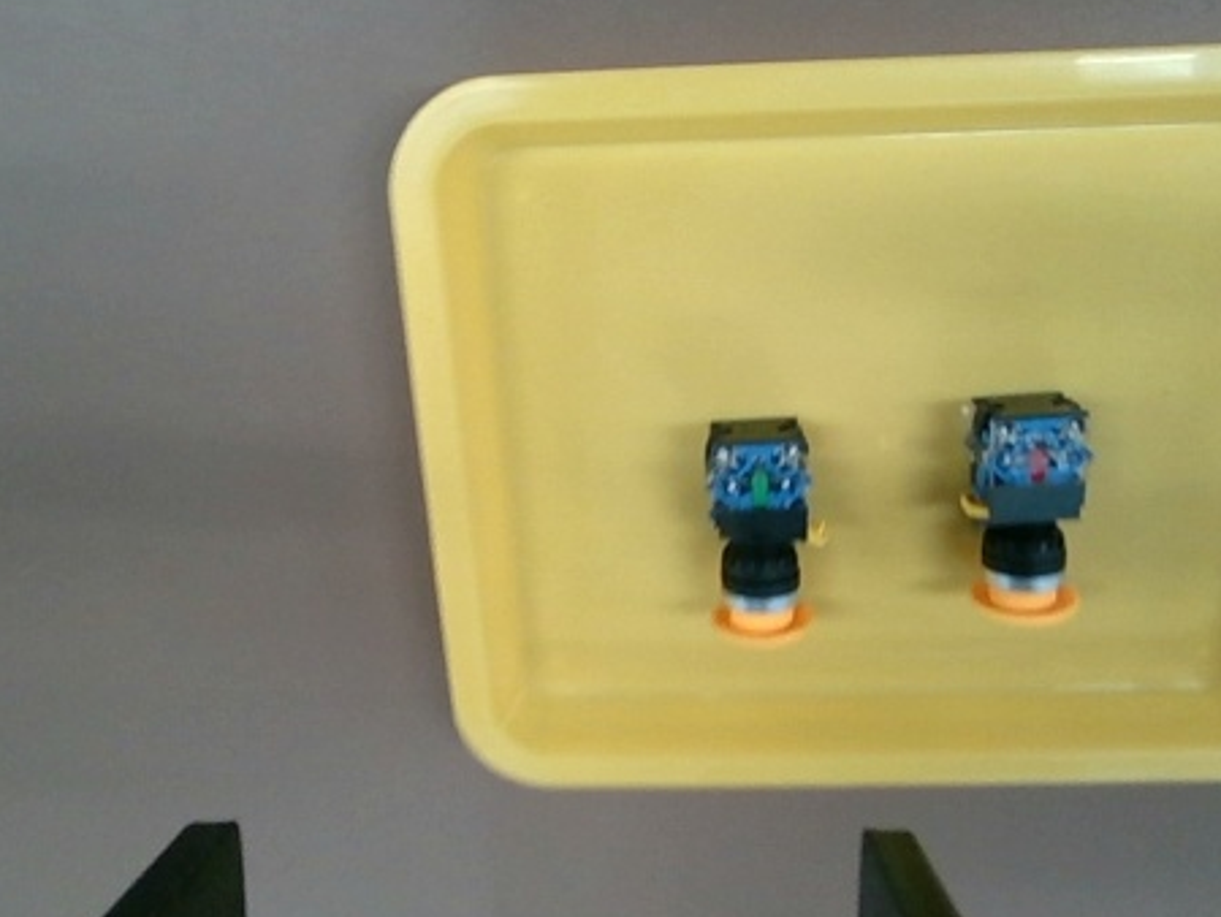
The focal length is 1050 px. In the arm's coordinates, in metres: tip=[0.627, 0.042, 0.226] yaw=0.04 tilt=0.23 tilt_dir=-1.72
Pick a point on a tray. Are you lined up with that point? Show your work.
Tray: at (1195, 237)
Going straight down, the gripper lands at: (622, 414)
Offset right in the image ≈ 0.196 m
Offset up in the image ≈ 0.063 m
Image right, in the arm's axes = (cos(yaw), sin(yaw)) = (cos(0.04), sin(0.04)) = (0.999, 0.040)
Image up, in the arm's axes = (-sin(yaw), cos(yaw)) = (-0.040, 0.999)
Move = offset right × image right + offset up × image up = 0.196 × (0.999, 0.040) + 0.063 × (-0.040, 0.999) = (0.193, 0.071) m
New position = tip + move = (0.627, 0.042) + (0.193, 0.071) = (0.820, 0.113) m
Length of the move = √(0.193² + 0.071²) = 0.206 m
Lined up (within 0.02 m)? 0.206 ≥ 0.02, so no
